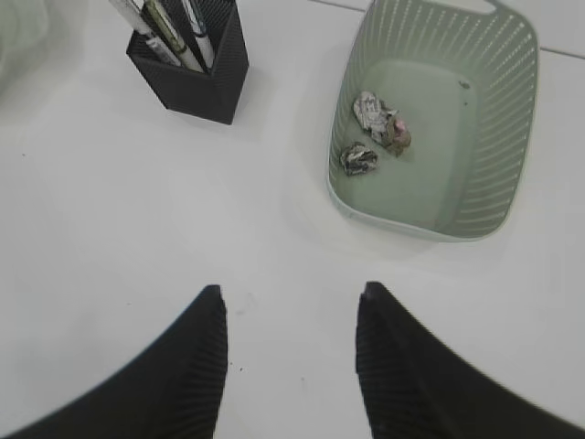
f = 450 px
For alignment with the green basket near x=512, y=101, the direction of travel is right.
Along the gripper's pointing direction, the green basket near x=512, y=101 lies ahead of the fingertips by 11.9 inches.
